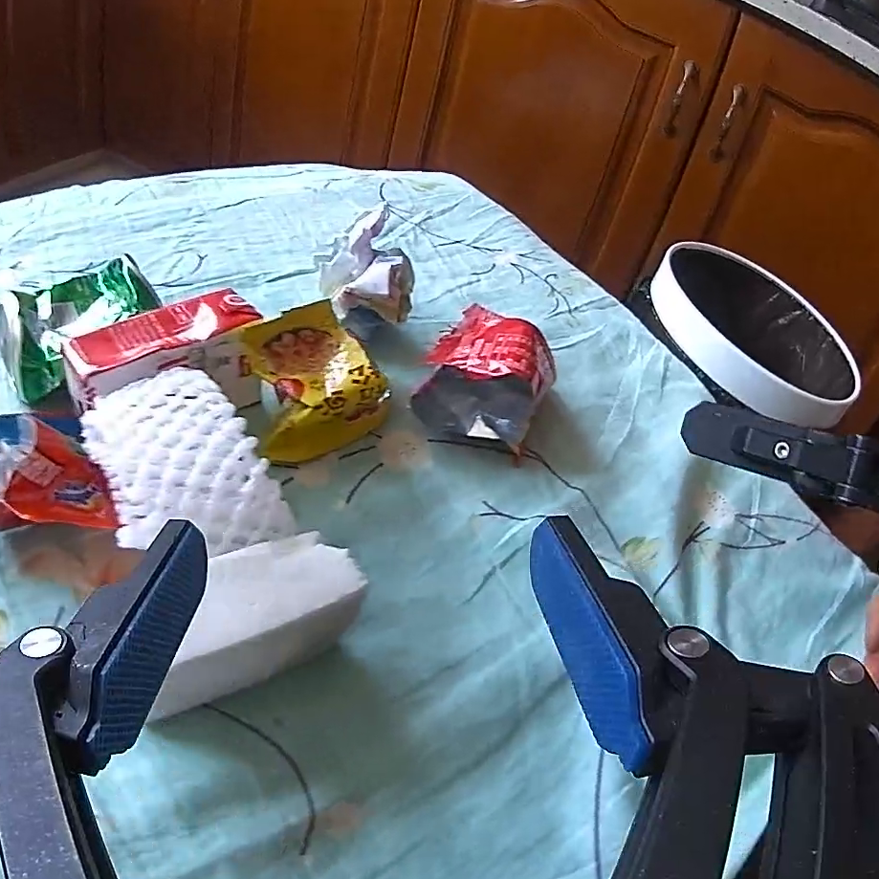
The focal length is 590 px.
the red wrapper at (487, 373) grasp width:
55 mm
closer to viewer the crumpled paper vs the carton:
The carton
the bin vs the red wrapper at (487, 373) farther:
The bin
nearer of the white block and the yellow packet at (318, 381):
The white block
nearer the camera, the orange packet at (33, 482) or the green wrapper at (56, 324):
The orange packet
